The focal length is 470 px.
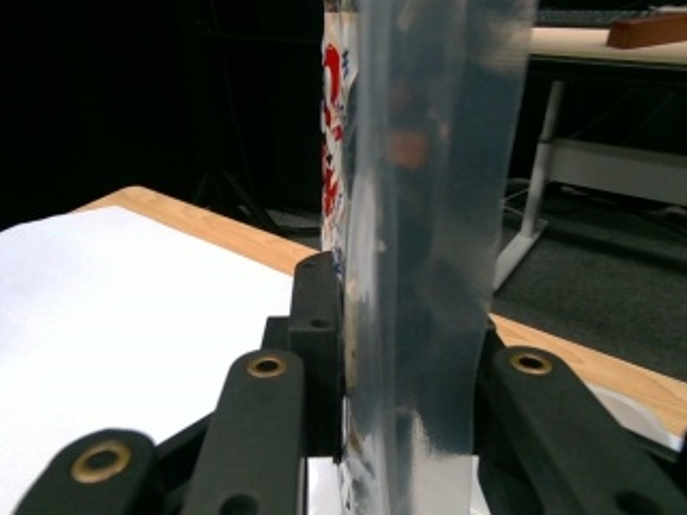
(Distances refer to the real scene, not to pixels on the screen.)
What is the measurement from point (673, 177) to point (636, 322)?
0.433m

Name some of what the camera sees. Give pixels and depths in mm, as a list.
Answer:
- bag [413,269]: 62 mm

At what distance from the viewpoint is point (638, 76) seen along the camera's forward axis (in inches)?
33.30

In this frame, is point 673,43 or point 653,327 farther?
point 653,327

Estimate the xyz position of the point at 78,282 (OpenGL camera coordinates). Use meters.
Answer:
(-0.288, -0.027, -0.497)

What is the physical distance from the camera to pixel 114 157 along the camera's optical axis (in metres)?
1.243

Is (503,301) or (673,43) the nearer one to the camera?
(673,43)

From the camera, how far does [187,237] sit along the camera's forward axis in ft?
1.853

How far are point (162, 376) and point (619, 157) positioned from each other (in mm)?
1458

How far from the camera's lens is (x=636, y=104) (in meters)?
1.495

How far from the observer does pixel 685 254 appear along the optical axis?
1589 millimetres

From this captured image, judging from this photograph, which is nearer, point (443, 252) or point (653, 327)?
point (443, 252)

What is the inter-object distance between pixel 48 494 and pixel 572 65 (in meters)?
1.044

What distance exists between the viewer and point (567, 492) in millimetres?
50

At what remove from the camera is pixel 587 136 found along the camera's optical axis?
1568mm

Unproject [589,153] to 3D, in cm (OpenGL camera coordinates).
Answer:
(74.8, 31.7, -143.8)

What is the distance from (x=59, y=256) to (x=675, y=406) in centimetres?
62.8

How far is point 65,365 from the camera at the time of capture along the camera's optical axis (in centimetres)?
39.6
